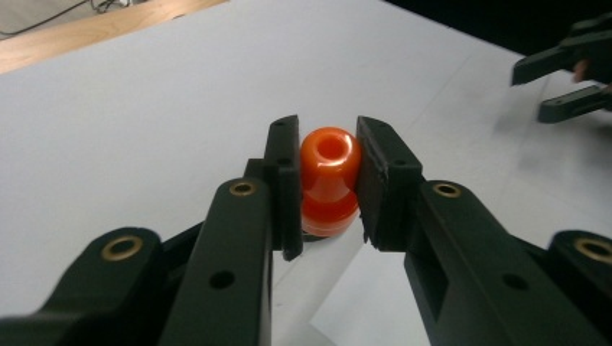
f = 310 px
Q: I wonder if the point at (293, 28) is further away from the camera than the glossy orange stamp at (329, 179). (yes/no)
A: yes
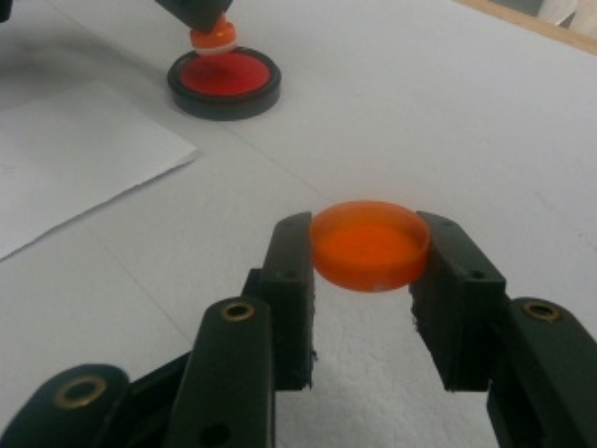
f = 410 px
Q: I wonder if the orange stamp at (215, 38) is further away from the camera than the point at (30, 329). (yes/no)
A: yes
